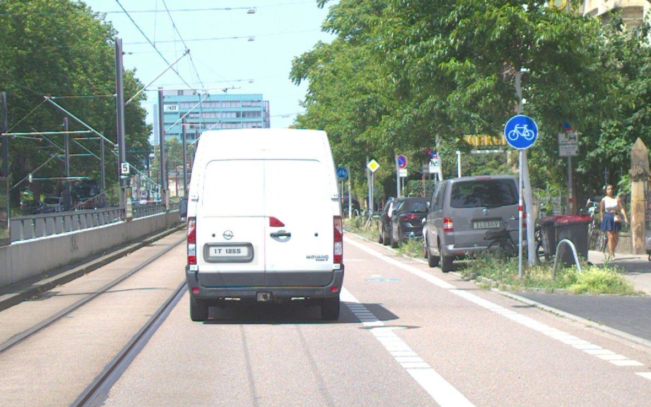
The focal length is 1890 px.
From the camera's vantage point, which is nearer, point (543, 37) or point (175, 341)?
point (175, 341)

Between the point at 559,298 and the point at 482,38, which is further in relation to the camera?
the point at 482,38

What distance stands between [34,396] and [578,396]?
433 cm

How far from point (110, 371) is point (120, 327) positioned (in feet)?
19.0

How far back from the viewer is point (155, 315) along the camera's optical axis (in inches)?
1007

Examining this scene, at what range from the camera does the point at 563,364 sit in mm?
17887

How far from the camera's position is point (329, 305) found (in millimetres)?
24309

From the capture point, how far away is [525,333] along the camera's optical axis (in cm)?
2220

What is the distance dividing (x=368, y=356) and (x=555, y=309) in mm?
8312

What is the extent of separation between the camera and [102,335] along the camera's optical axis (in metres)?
21.9

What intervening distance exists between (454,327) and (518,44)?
12.9 metres

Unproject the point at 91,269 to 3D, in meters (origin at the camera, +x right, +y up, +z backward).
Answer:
(-4.95, -1.39, -39.85)

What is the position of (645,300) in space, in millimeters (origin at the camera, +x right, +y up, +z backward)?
(4853, -1458, -28680)

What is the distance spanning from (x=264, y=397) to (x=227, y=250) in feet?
28.2

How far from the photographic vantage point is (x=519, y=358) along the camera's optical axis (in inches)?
734

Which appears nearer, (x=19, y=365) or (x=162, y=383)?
(x=162, y=383)

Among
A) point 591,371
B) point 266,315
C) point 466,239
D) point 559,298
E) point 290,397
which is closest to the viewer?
point 290,397

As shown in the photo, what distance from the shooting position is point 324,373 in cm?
1710

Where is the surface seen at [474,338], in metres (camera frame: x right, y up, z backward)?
(1.68, -1.52, -21.34)

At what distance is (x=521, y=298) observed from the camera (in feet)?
97.4

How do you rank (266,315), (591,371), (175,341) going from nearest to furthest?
1. (591,371)
2. (175,341)
3. (266,315)

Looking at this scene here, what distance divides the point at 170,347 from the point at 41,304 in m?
8.97

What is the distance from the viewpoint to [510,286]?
3314 centimetres
